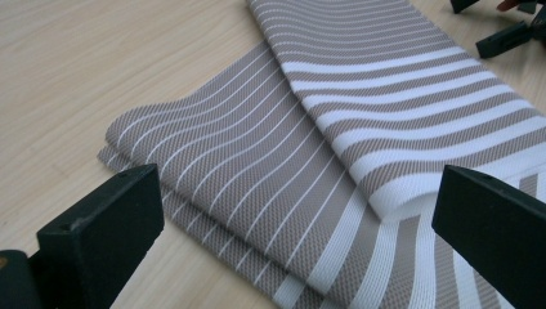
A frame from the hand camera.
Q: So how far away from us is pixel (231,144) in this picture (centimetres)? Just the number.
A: 19.5
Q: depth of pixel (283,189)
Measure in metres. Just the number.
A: 0.172
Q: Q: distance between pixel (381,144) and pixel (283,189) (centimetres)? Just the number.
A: 8.5
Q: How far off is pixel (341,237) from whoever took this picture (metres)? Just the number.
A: 0.155
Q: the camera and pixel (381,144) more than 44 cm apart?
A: No
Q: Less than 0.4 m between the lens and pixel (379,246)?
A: Yes
